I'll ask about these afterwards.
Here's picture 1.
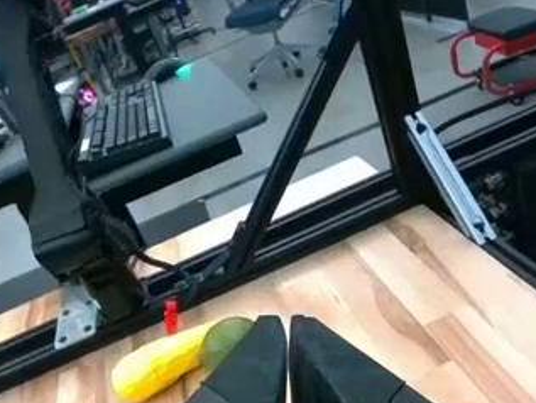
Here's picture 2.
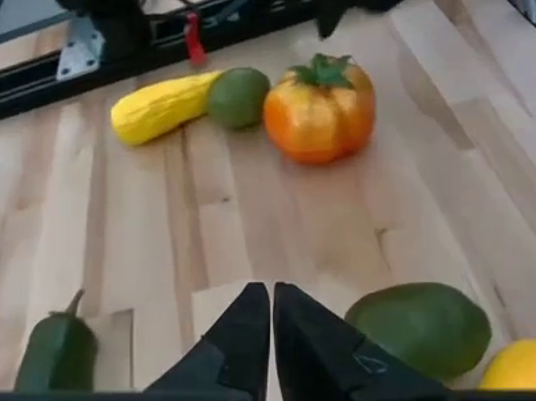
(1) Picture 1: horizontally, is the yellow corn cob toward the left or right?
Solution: left
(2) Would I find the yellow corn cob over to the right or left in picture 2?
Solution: left
